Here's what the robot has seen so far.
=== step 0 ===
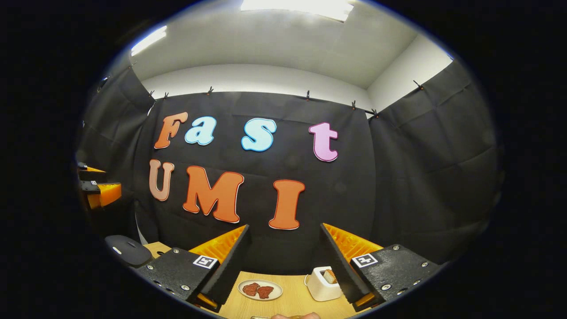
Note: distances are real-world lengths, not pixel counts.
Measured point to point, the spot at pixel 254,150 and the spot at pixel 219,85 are 1.908 m apart.
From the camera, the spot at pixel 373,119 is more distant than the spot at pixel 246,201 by 0.481 m.
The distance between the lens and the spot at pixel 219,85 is 1.832 m.
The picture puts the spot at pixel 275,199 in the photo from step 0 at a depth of 0.731 m.
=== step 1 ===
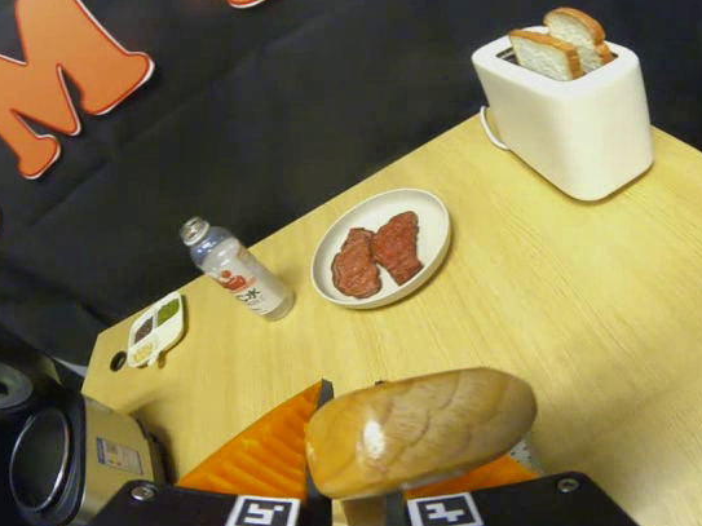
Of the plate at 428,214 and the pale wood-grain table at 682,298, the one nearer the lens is the pale wood-grain table.
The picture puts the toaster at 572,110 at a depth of 0.326 m.
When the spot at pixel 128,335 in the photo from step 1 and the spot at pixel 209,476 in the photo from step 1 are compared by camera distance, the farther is the spot at pixel 128,335 in the photo from step 1.
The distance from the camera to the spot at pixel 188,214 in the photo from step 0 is 0.633 m.
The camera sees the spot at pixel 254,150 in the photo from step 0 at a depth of 0.798 m.
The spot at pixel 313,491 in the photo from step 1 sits 0.090 m from the camera.
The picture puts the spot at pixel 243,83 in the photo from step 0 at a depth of 1.930 m.
